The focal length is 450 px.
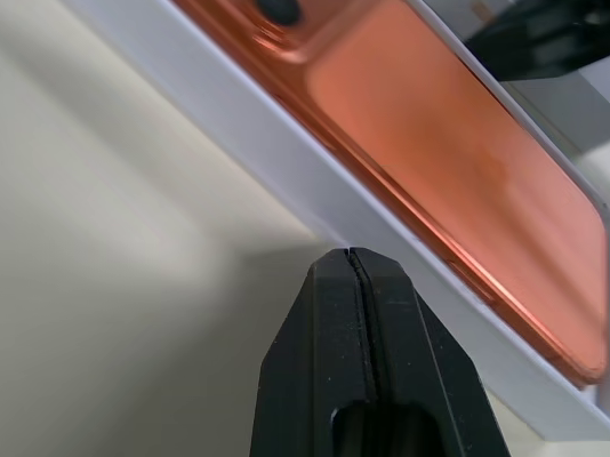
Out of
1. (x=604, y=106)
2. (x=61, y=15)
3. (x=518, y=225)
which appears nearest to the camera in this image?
(x=61, y=15)

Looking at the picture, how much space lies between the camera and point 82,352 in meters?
0.074

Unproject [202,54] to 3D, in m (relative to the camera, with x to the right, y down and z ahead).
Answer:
(-0.021, -0.036, 0.093)

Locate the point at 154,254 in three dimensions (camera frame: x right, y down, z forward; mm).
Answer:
(-29, 5, 87)

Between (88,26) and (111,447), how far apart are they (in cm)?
8.7

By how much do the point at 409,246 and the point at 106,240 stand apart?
0.062m

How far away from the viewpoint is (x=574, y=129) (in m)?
0.230

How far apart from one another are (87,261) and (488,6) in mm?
210

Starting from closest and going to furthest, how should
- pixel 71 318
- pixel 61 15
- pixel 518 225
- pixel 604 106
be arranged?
pixel 71 318 → pixel 61 15 → pixel 518 225 → pixel 604 106

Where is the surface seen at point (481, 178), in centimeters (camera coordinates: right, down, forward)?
(5.0, -1.4, 12.5)

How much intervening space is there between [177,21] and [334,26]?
0.042m

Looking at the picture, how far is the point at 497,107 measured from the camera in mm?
148

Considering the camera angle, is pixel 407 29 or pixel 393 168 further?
pixel 407 29

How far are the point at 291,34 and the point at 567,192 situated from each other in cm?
11.1

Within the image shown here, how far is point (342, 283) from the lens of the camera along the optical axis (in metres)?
0.076

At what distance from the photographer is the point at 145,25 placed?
3.74 inches

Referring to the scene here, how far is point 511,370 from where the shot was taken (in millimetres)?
111

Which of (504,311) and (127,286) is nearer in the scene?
(127,286)

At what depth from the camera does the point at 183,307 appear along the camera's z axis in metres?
0.086

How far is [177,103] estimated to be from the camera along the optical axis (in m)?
0.104

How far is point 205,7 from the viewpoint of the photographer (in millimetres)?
94

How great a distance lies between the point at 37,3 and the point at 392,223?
3.56 inches

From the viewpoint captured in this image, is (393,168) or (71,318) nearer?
(71,318)
